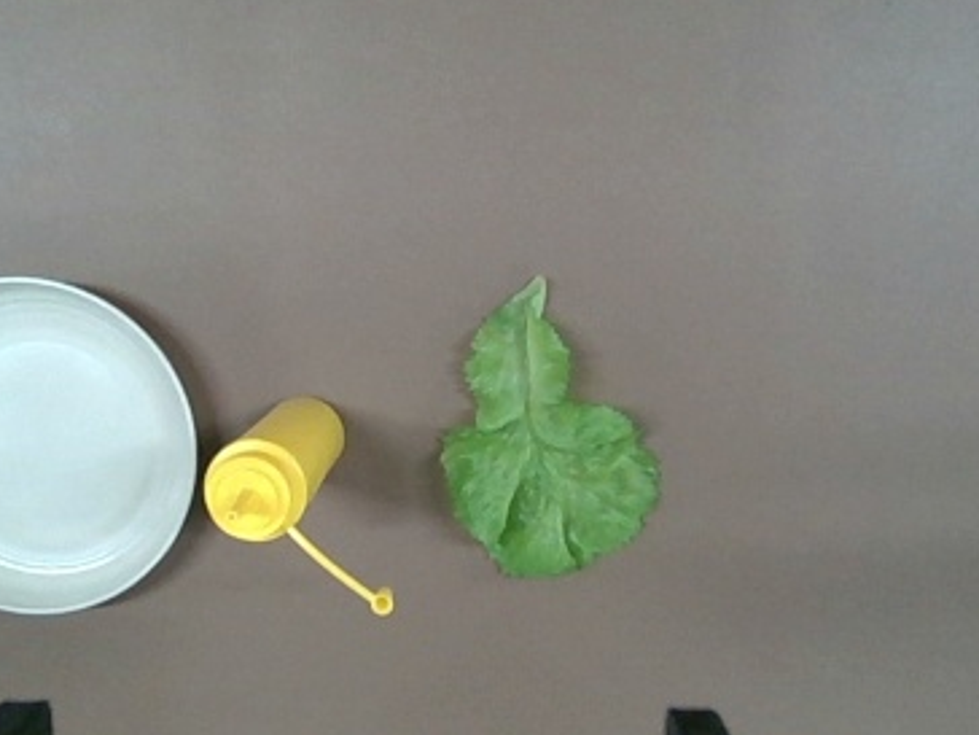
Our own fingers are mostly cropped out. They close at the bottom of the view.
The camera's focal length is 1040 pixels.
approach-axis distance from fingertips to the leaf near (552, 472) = 422 millimeters
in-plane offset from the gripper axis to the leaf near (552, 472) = 80 millimeters right, 56 millimeters down
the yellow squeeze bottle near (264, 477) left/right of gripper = left
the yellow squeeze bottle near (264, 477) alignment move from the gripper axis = 63 millimeters left, 29 millimeters down
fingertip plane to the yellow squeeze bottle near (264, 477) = 297 millimeters
